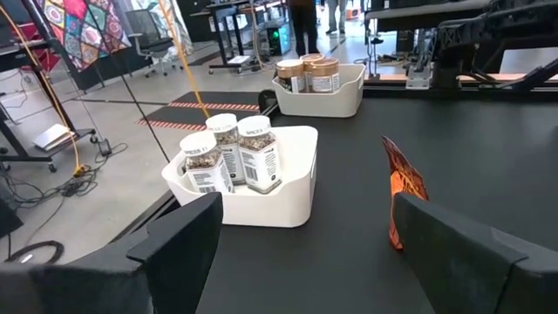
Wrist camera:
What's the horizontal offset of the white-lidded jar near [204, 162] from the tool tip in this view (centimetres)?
left: 10.9
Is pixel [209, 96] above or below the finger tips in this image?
above
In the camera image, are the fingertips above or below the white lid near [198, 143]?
below
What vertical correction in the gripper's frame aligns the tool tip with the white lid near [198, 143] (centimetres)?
down: 4.8
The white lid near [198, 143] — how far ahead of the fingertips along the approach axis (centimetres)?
24.8
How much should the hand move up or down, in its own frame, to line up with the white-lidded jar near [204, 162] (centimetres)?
down: 7.1
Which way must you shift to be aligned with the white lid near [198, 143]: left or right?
left
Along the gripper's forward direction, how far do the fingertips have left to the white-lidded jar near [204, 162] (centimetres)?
24.1
